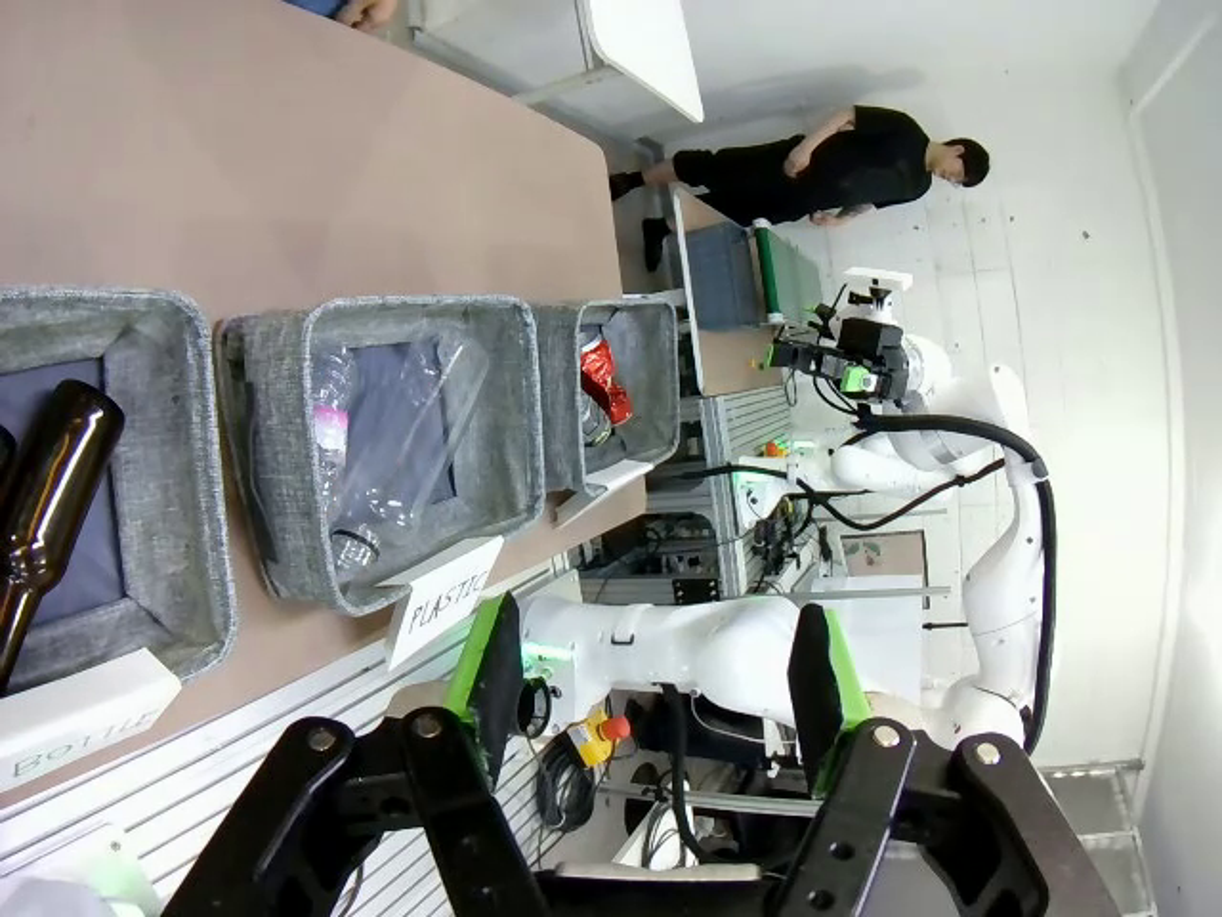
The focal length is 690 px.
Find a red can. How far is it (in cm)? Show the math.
Position in the image: (608, 379)
Opposite edges: (587, 344), (617, 424)
Span in pixels = sqrt((617 - 587)**2 + (424 - 344)**2) = 85 px
Real span ~ 11.6 cm
Distance from the camera = focal length * real span / span in pixels = 690 * 11.6 / 85 = 94.2 cm
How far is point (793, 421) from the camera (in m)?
2.48
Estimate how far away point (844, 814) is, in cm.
8.3
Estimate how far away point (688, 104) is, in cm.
145.4
